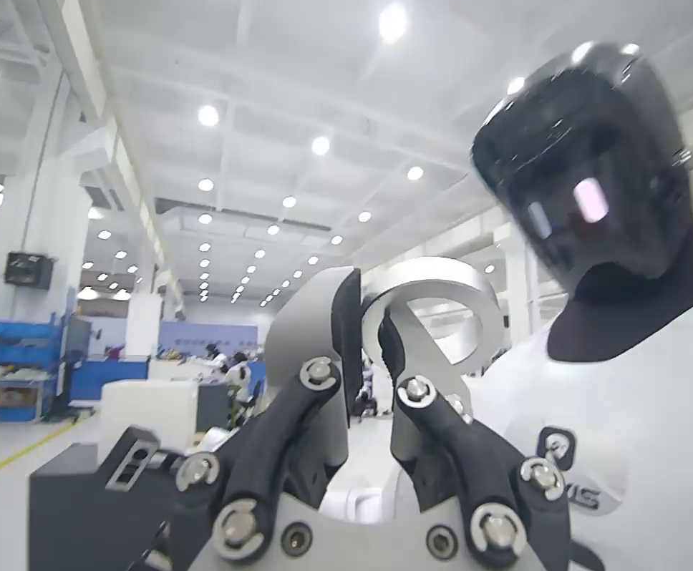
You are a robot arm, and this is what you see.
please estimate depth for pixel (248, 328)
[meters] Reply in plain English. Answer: The camera sees pixel (248, 328) at a depth of 7.981 meters.
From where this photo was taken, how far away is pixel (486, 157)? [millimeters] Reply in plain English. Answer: In this image, the depth of pixel (486, 157) is roughly 344 millimeters.
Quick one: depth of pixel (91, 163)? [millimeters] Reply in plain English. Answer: From the lens, pixel (91, 163) is about 5148 millimeters away.
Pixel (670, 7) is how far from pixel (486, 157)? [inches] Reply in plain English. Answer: From pixel (486, 157) to pixel (670, 7) it is 202.3 inches.
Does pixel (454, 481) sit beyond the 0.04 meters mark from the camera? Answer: Yep.
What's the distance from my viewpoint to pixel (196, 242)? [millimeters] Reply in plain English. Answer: Along the camera's viewing axis, pixel (196, 242) is 8189 millimeters out.
